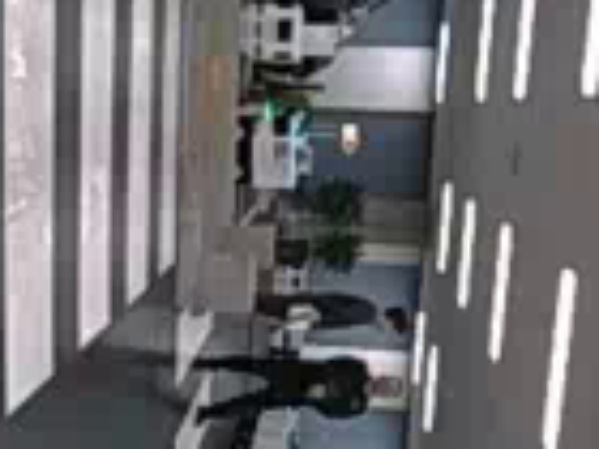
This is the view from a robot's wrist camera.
Question: From the camera's point of view, is the surface at column 472, row 186 more than 6 metres away?
1. Yes
2. No
Answer: 1. Yes

Question: Of the surface at column 468, row 446 and the surface at column 32, row 23, which is a longer way from the camera?
1. the surface at column 32, row 23
2. the surface at column 468, row 446
Answer: 2. the surface at column 468, row 446

Question: Please tell me the depth of the surface at column 66, row 237 as seen from the camera.
1. 3.8 metres
2. 5.7 metres
Answer: 1. 3.8 metres

Question: What's the camera's distance to the surface at column 348, row 177?
1. 3.9 metres
2. 7.4 metres
3. 14.2 metres
Answer: 3. 14.2 metres

Question: camera distance: the surface at column 6, row 181 less than the surface at column 451, row 339?
1. No
2. Yes
Answer: 2. Yes

Question: What distance is there between the surface at column 66, row 237 and the surface at column 472, row 186?
1. 7.7 metres
2. 27.3 metres
3. 14.5 metres
Answer: 1. 7.7 metres

